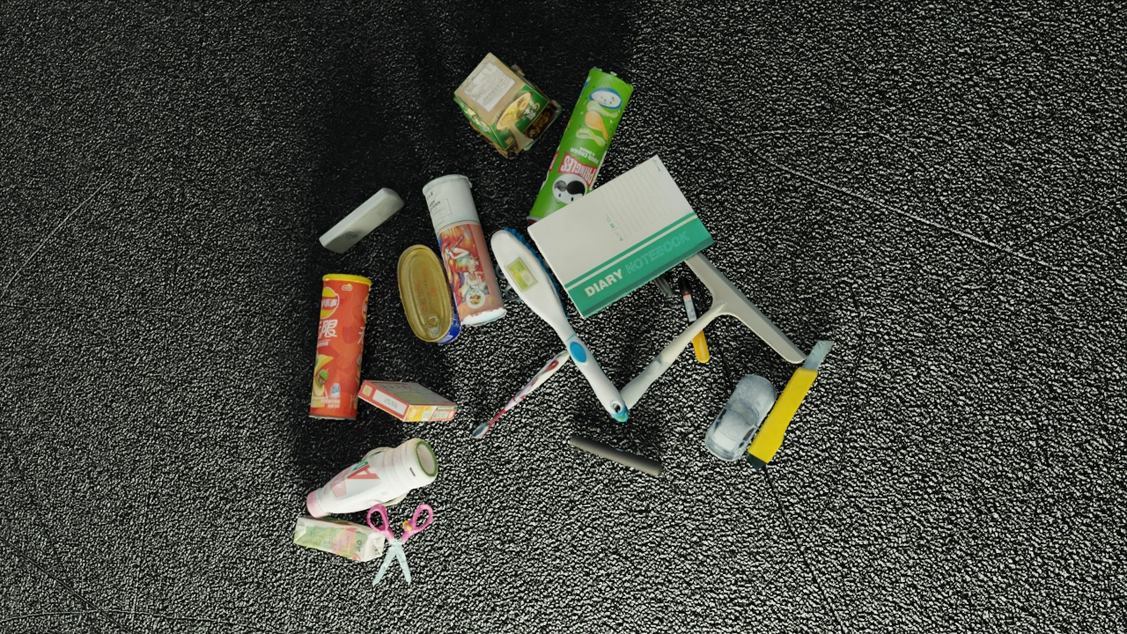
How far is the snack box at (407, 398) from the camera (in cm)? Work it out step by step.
Opposite edges: (368, 380), (446, 421)
Physical size ≈ 12.2 cm
Size in pixels = √((446 − 368)² + (421 − 380)²) = 88 px
Focal length ≈ 810 px
Depth = focal length × physical size / size in pixels = 810 × 12.2 / 88 = 112.3 cm
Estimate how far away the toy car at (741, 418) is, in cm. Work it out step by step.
Opposite edges: (765, 377), (716, 457)
Physical size ≈ 12.2 cm
Size in pixels = √((765 − 716)² + (457 − 377)²) = 94 px
Depth = focal length × physical size / size in pixels = 810 × 12.2 / 94 = 105.1 cm
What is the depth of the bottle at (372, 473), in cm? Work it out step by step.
Opposite edges: (306, 500), (437, 463)
Physical size ≈ 19.6 cm
Size in pixels = √((437 − 306)² + (500 − 463)²) = 136 px
Depth = focal length × physical size / size in pixels = 810 × 19.6 / 136 = 116.7 cm
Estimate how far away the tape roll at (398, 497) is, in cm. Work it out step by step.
Opposite edges: (374, 448), (399, 503)
Physical size ≈ 8.9 cm
Size in pixels = √((399 − 374)² + (503 − 448)²) = 60 px
Depth = focal length × physical size / size in pixels = 810 × 8.9 / 60 = 120.2 cm
